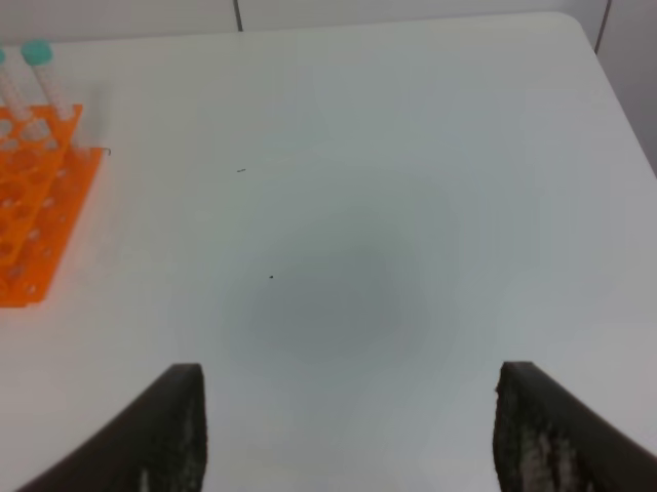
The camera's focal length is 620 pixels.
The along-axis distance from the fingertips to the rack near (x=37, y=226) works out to 33 cm.
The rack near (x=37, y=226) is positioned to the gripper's left.
